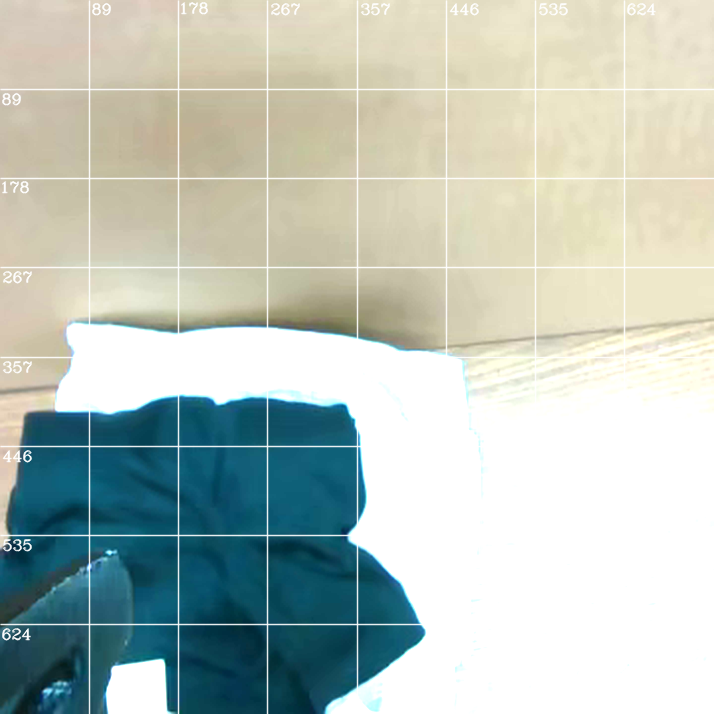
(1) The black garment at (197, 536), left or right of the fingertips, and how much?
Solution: 0.137 meters left.
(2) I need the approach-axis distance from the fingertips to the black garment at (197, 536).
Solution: 0.212 meters or so.
